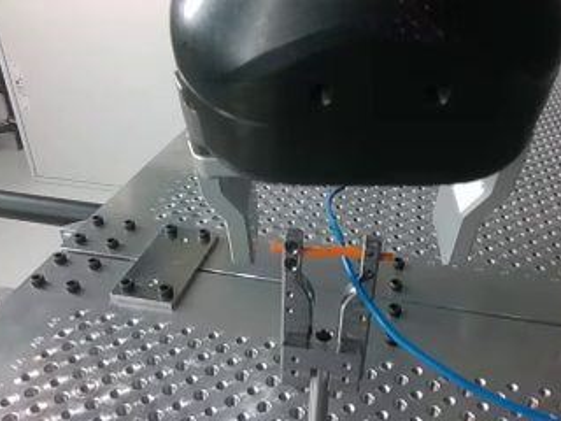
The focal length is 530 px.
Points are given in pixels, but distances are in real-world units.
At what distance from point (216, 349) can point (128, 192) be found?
0.806 ft

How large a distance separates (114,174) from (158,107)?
0.338 meters

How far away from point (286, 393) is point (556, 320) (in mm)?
212

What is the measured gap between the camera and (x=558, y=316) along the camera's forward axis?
38.7cm

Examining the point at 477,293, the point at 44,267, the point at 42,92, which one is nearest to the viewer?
the point at 477,293

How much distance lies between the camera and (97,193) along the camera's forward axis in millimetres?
1927

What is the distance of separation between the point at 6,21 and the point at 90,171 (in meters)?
0.521

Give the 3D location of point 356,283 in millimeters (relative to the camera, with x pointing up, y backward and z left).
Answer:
(-25, -178, -26)

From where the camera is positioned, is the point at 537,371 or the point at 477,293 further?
the point at 477,293

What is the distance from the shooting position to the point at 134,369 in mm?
348

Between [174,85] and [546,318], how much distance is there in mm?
1445

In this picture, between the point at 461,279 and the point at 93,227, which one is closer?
the point at 461,279

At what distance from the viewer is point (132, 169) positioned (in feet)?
6.149

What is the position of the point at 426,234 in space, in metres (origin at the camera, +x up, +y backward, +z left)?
(-0.022, -0.485, -0.135)

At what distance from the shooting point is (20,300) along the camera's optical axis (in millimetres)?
404

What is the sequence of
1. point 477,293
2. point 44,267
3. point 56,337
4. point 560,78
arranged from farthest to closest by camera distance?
point 560,78 → point 44,267 → point 477,293 → point 56,337

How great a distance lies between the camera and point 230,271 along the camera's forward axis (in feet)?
1.428

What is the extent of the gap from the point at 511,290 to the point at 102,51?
1537mm

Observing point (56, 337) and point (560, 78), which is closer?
point (56, 337)

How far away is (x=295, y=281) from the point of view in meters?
0.183

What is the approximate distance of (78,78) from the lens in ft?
5.689

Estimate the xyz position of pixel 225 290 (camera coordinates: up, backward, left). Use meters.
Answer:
(-0.062, -0.414, 0.043)

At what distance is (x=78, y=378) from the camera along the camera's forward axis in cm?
34.2
